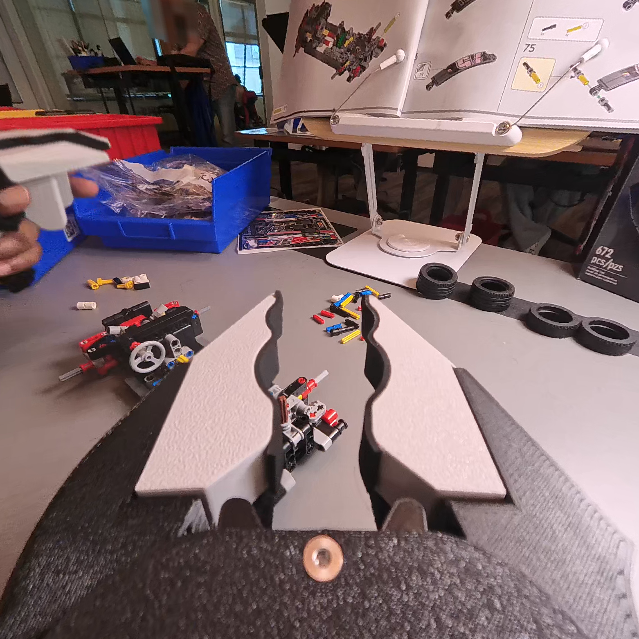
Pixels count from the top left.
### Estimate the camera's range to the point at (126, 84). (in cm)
290.1 centimetres.

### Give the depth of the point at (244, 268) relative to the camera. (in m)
0.448 metres.

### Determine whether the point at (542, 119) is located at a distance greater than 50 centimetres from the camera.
No.

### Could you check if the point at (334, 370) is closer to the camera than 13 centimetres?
No.

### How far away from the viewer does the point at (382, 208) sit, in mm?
2468 millimetres.

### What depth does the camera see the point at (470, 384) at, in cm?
8.6 centimetres.

